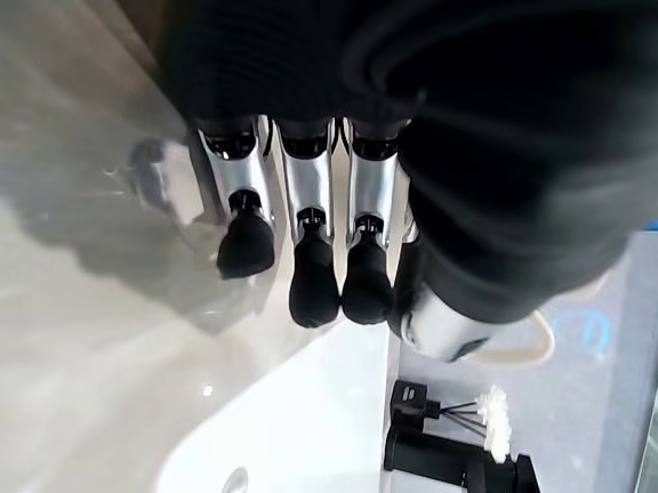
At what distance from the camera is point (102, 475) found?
0.484ft

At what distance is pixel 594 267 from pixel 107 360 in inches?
4.46

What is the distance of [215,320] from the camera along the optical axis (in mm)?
138

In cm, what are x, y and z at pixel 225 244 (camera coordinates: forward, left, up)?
(10.9, 3.1, 0.0)

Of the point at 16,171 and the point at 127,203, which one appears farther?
the point at 127,203

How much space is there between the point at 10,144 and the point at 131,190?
0.94 inches

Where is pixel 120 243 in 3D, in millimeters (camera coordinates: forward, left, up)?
(89, 50, 0)

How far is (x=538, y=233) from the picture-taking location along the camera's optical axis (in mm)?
56

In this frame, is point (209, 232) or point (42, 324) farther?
point (209, 232)

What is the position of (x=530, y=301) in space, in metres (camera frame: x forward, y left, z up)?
(0.073, -0.043, -0.012)

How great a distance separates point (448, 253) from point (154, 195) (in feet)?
0.230

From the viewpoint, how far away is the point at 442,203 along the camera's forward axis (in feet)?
0.226

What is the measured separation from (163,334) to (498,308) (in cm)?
9.7

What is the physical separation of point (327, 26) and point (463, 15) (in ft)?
0.053

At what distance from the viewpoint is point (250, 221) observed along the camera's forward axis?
12.2 centimetres

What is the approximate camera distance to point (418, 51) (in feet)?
0.145

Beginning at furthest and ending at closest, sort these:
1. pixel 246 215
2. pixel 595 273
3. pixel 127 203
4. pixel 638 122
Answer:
pixel 246 215, pixel 127 203, pixel 595 273, pixel 638 122

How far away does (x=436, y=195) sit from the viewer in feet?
0.226

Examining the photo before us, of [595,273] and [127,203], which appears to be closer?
[595,273]

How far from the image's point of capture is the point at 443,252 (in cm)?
7.4

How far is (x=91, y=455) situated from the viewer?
10.7 cm

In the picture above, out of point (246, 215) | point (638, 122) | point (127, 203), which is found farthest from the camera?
point (246, 215)
